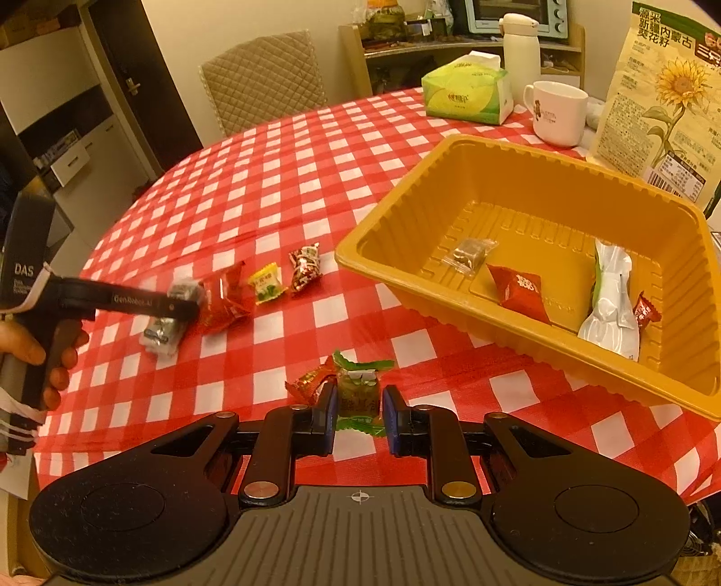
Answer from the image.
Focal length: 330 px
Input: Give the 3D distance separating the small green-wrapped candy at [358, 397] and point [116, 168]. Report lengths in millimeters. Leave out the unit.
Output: 3184
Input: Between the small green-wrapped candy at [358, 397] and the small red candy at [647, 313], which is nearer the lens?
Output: small green-wrapped candy
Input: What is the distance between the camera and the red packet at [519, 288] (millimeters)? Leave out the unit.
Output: 215
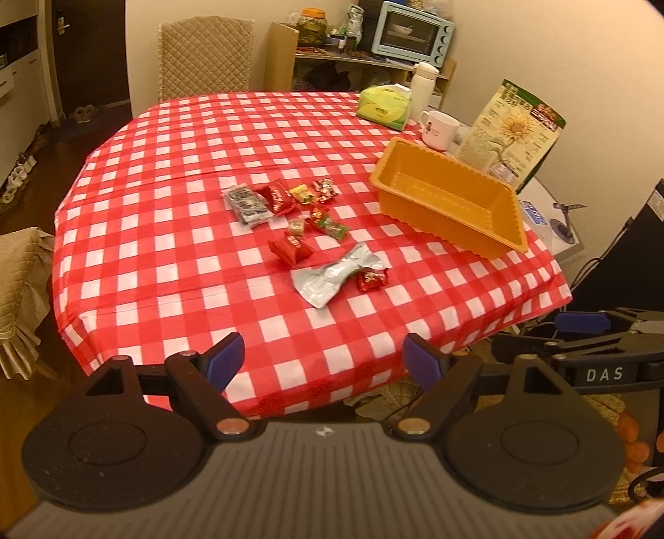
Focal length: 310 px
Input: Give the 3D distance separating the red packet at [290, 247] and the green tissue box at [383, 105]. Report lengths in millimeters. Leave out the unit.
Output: 565
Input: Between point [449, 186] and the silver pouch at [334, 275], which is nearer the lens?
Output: silver pouch at [334, 275]
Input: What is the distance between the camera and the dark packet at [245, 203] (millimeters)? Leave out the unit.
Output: 440
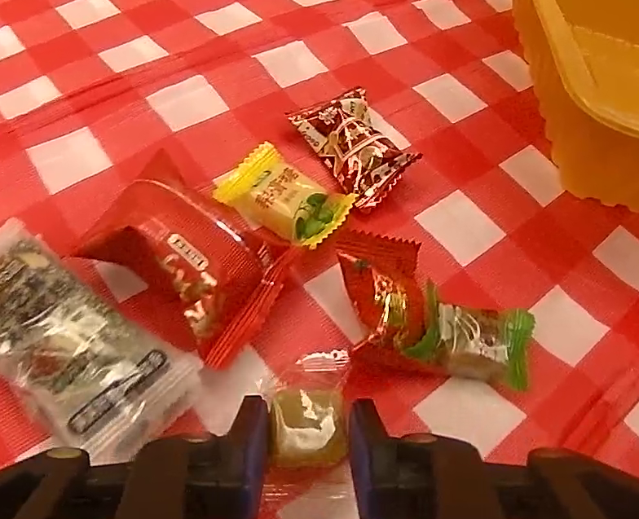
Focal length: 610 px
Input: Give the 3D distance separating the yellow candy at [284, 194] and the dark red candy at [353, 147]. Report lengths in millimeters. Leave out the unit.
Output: 37
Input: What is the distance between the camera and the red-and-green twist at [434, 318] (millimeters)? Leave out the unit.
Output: 194
